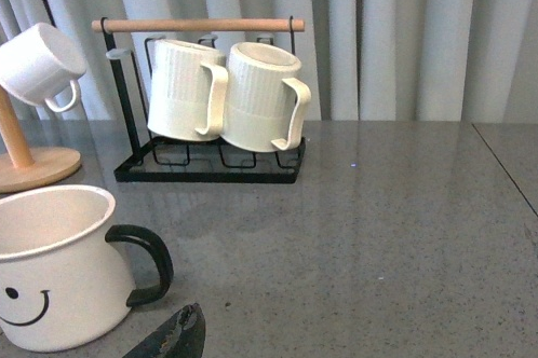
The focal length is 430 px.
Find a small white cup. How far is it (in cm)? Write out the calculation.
Position in the image: (189, 77)
Opposite edges: (184, 139), (192, 43)
Size in the image = √((192 − 184)² + (139 − 43)²) = 96 px
Physical size ≈ 9.9 cm
Distance = focal length × physical size ÷ size in the image = 430 × 9.9 ÷ 96 = 44.3 cm
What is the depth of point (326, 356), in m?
0.284
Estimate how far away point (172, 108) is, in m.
0.456
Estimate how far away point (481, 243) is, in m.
0.399
